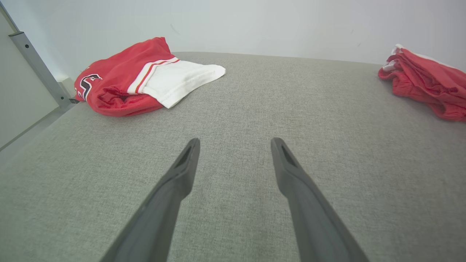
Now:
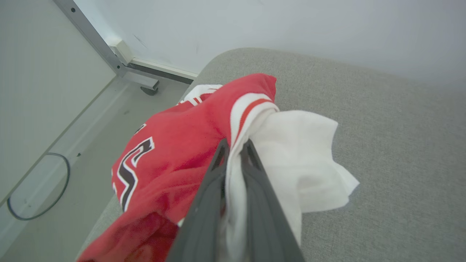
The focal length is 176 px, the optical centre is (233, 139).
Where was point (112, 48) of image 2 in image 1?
[59, 83]
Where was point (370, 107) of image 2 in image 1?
[233, 58]
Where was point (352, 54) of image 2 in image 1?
[238, 56]
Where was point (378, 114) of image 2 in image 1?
[237, 60]
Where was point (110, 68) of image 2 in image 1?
[53, 99]
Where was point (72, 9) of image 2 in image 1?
[26, 45]
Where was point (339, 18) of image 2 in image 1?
[222, 34]
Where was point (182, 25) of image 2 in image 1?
hidden
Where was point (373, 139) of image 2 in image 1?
[231, 66]
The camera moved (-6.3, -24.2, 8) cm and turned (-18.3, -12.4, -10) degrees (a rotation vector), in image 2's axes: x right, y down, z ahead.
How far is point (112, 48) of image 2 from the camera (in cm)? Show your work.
In image 1: (59, 83)
Lens distortion: too large to triangulate
Estimated depth ~ 63.8 cm
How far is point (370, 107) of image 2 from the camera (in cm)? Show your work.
In image 1: (233, 58)
Lens distortion: small
Corrected for the turn = (233, 58) rotated by (18.3, 12.4, 10) degrees = (301, -25)
Parallax in y = -25 - 107 = -132 px
Pixels from centre = -25 - 139 = -164 px
Depth = (focal length * move down - pixels from centre * move ahead) / parallax = (176 * (-24.2) - (-164) * 8) / (-132) = (-4259.2 - (-1312)) / (-132) = -2947.2 / (-132) = 22.3 cm
